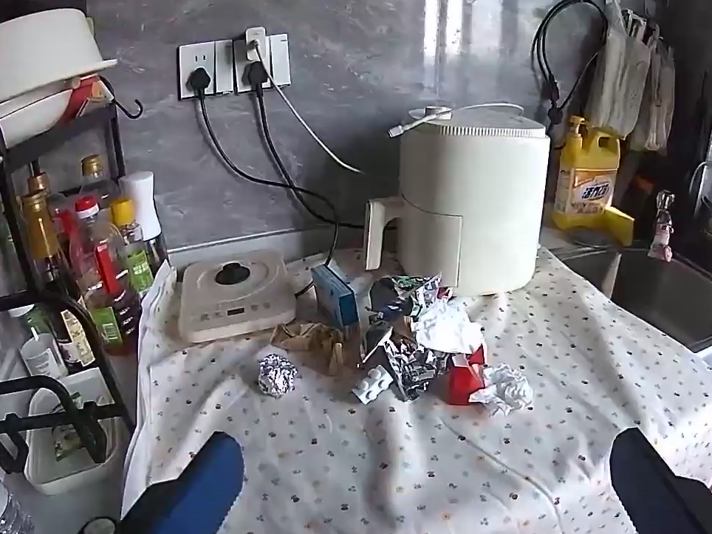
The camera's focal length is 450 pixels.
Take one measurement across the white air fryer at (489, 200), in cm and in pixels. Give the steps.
Physical span ~ 21.1 cm
Endpoints: (399, 188), (543, 208)
Apparent span = sqrt((543 - 399)**2 + (208 - 188)**2) = 145 px
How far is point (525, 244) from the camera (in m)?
0.66
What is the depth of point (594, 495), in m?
0.41
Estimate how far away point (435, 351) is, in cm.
50.1
